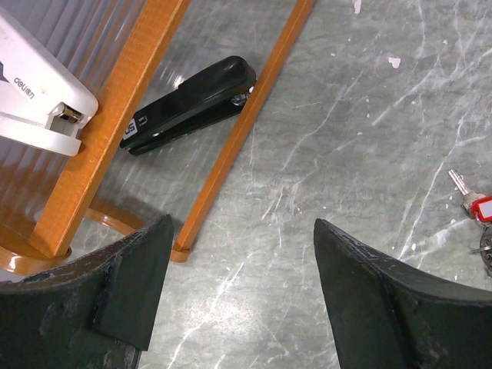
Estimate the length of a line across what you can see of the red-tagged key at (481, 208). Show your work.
Actual size: about 2.3 cm
Edges: (481, 198), (481, 221)
Size in the image = 221 - 198 = 23 px
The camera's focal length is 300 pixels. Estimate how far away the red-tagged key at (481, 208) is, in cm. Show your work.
Depth = focal length * actual size / size in the image = 300 * 2.3 / 23 = 30.0 cm
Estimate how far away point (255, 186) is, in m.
0.320
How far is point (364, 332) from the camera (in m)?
0.085
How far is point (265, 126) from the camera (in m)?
0.322
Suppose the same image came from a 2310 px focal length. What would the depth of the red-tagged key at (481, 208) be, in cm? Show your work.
Depth = focal length * actual size / size in the image = 2310 * 2.3 / 23 = 231.0 cm
